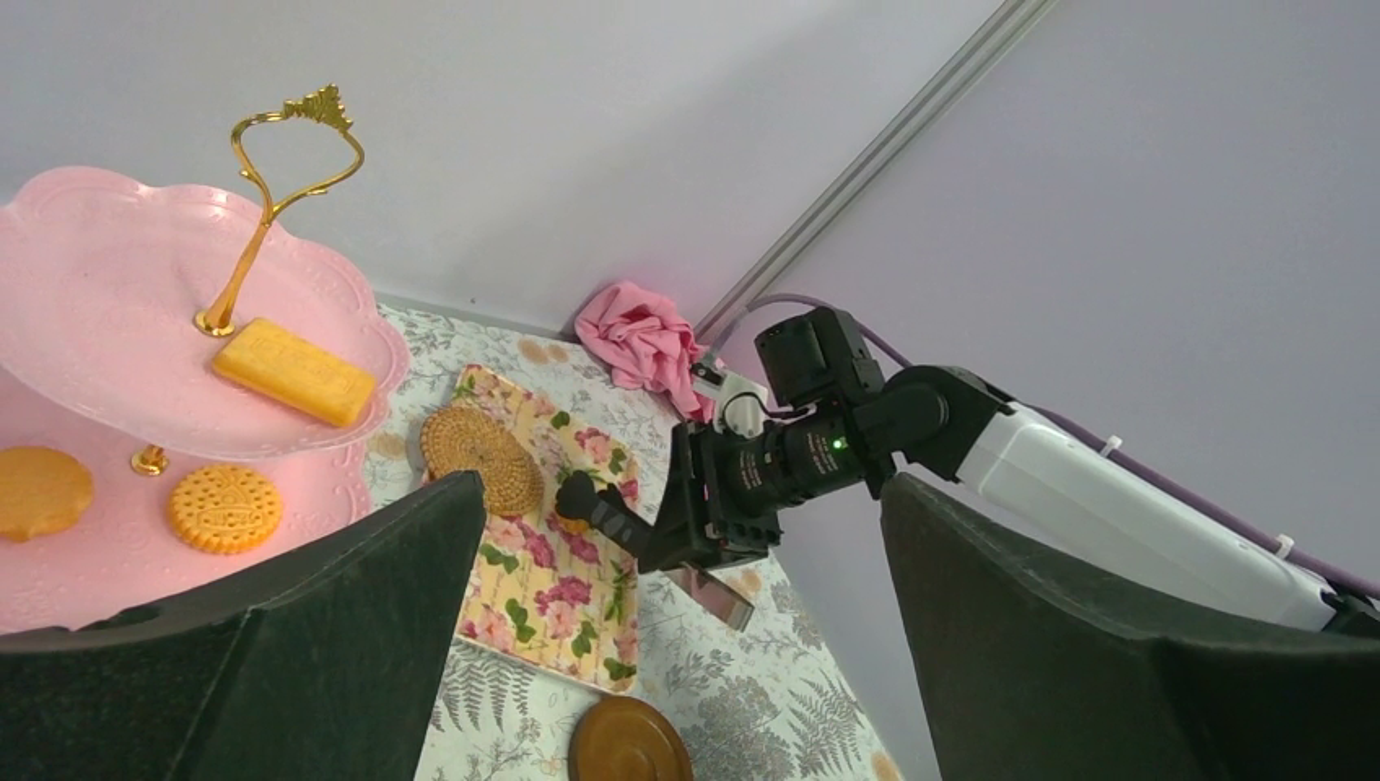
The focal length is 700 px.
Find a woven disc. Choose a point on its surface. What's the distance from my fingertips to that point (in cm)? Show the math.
Where the fingertips would meet: at (683, 486), depth ~ 14.9 cm
Woven disc: at (467, 440), depth ~ 61.7 cm
Ahead = object depth - fingertip depth = 61.7 - 14.9 = 46.8 cm
Right of the fingertips ~ -19.7 cm
Down from the fingertips ~ 1.8 cm
Total distance = sqrt(ahead**2 + right**2 + down**2) = sqrt(46.8**2 + (-19.7)**2 + 1.8**2) = 50.8 cm
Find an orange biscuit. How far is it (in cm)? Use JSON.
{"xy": [222, 503], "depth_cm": 33.5}
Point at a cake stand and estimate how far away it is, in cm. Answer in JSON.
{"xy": [122, 251], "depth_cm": 28.2}
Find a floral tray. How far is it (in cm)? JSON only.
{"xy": [549, 609], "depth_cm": 57.3}
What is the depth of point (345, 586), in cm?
9.0
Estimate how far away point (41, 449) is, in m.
0.295
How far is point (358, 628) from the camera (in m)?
0.094
